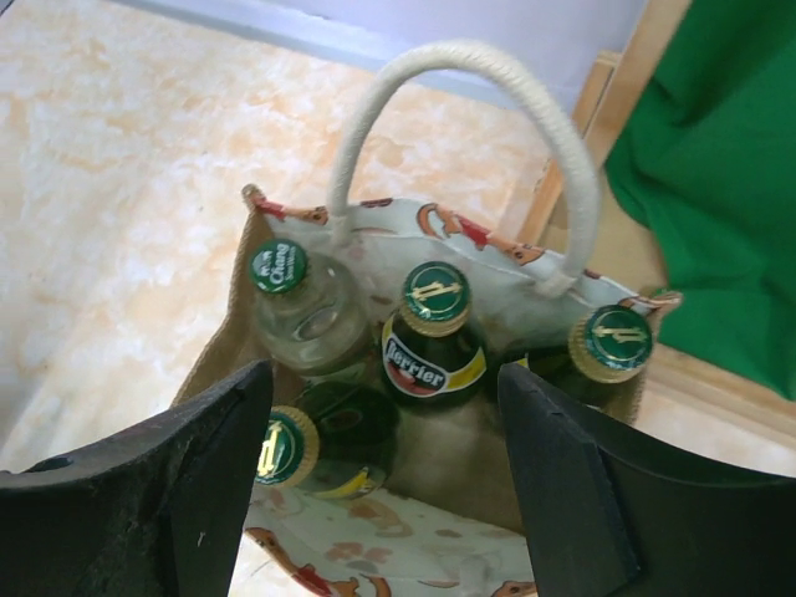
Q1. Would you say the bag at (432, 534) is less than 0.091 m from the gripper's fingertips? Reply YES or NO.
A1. NO

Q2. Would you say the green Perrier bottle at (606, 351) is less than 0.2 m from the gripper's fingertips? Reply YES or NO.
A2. YES

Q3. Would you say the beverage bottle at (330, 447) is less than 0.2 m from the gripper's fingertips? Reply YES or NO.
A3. YES

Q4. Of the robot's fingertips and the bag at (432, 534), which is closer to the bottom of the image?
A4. the bag at (432, 534)

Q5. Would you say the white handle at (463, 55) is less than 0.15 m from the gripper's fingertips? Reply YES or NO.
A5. YES

